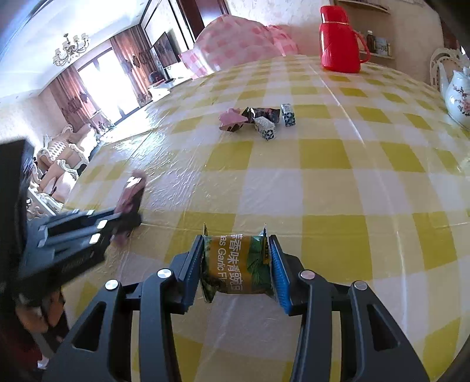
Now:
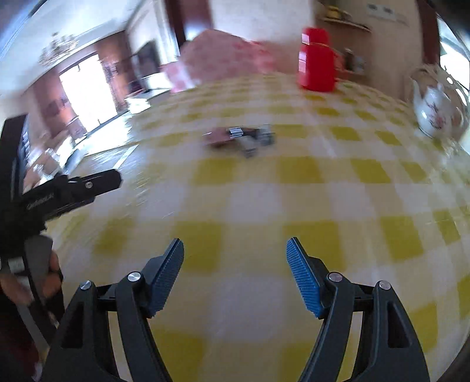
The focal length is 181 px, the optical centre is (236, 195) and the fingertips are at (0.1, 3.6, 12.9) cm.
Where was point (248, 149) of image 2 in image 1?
[267, 131]
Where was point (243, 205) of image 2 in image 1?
[260, 194]
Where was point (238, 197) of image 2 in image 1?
[255, 185]
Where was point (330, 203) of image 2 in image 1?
[358, 192]
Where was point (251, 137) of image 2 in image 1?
[270, 118]
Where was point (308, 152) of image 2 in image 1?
[333, 134]
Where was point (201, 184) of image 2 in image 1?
[217, 171]
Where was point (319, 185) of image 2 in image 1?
[346, 170]
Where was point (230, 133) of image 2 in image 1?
[247, 114]
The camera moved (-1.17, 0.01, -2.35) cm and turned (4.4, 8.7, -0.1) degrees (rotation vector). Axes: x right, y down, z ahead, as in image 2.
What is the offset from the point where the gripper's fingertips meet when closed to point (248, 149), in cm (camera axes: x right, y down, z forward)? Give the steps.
In image 1: (267, 131)
Lens distortion: small
Corrected for the turn = (267, 131) rotated by (-4.4, -8.7, 0.1) degrees = (239, 147)
Disparity in x = 239 - 248 = -9 px, too small to triangulate
Depth ≈ 26.8 cm
Right of the camera ≈ 1.9 cm
Down from the camera ≈ -6.9 cm
From the fingertips = (right, down, depth) - fingertips = (1.9, -6.9, 26.8) - (0.1, 3.6, 12.9) = (1.8, -10.5, 13.9) cm
If I closed now, would that point be between the fingertips? no
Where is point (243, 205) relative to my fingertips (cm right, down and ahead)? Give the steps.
In image 1: (260, 194)
Lens distortion: small
Corrected for the turn = (260, 194) rotated by (-4.4, -8.7, 0.1) degrees = (232, 208)
Disparity in x = 232 - 243 = -11 px
Pixels from centre = 232 - 236 = -4 px
Depth = (focal length * move right - pixels from centre * move ahead) / disparity = (181 * (-1.17) - (-4) * (-2.35)) / (-11) = (-211.77 - 9.4) / (-11) = -221.17 / (-11) = 20.1 cm
Right of the camera = (x - centre x) * depth / focal length = (243 - 236) * 20.1 / 181 = 0.8 cm
Down from the camera = (y - centre y) * depth / focal length = (205 - 195) * 20.1 / 181 = 1.1 cm
From the fingertips = (right, down, depth) - fingertips = (0.8, 1.1, 20.1) - (0.1, 3.6, 12.9) = (0.7, -2.5, 7.2) cm
If I closed now, would that point be between the fingertips? no
